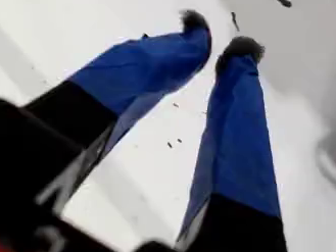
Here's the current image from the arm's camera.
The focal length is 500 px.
the spot at pixel (x=18, y=26) camera depth (centimeters): 35.0
the spot at pixel (x=197, y=115)-the spot at pixel (x=58, y=27) closer to camera: spot at pixel (x=197, y=115)
camera range to the spot at pixel (x=23, y=75) (centimeters): 36.8
the spot at pixel (x=287, y=22) z-depth (centimeters): 22.0
